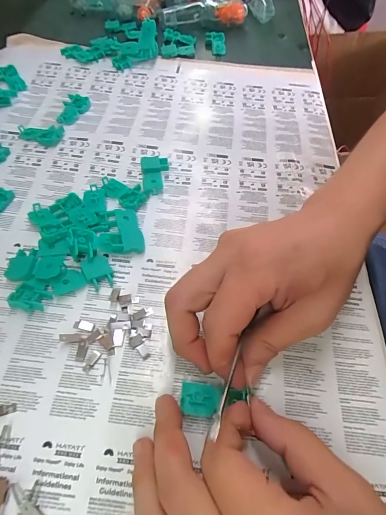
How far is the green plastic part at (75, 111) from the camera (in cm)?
35.1
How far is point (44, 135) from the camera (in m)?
0.32
